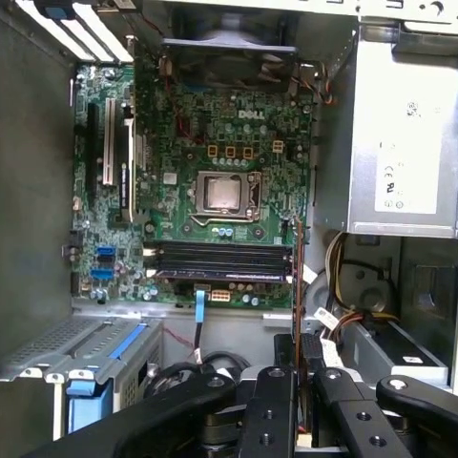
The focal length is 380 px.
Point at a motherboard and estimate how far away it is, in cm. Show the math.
Location: (192, 176)
Edges: (75, 177), (307, 190)
Apparent size = √((307 − 75)² + (190 − 177)²) = 232 px
Real size ≈ 24.2 cm
Depth = focal length × real size ÷ apparent size = 380 × 24.2 ÷ 232 = 39.6 cm
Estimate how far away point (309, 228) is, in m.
0.407
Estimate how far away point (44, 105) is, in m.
0.335
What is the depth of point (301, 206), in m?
0.398
